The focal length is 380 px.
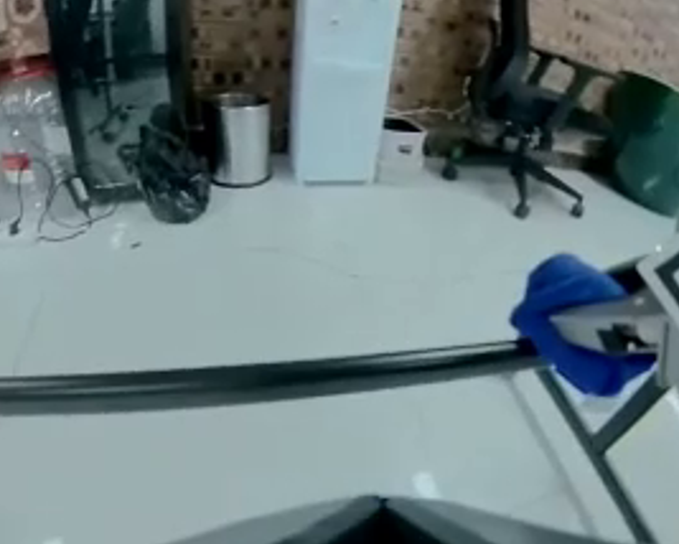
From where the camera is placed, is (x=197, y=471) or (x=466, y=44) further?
(x=466, y=44)

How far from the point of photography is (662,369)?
0.557 ft

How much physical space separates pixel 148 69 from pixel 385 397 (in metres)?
1.019

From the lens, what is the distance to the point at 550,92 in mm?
1268

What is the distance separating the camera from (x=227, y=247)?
0.984 metres

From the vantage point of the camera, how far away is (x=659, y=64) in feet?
5.547

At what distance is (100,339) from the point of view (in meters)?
0.695

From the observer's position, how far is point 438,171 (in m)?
1.588

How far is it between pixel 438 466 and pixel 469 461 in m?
0.055

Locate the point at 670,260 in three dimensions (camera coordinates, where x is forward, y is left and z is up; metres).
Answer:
(0.142, -0.151, 0.009)

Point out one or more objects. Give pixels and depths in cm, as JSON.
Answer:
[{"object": "cloth", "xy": [573, 359], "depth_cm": 25.1}]

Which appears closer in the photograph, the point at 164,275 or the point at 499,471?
the point at 499,471

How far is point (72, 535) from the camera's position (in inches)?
15.87

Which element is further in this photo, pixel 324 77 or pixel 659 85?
pixel 659 85

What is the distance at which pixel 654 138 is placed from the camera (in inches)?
59.14

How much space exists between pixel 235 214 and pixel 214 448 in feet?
2.407

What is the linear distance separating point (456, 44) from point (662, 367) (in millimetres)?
1667

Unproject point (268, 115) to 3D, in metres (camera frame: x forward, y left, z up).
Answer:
(1.231, 0.235, 0.514)
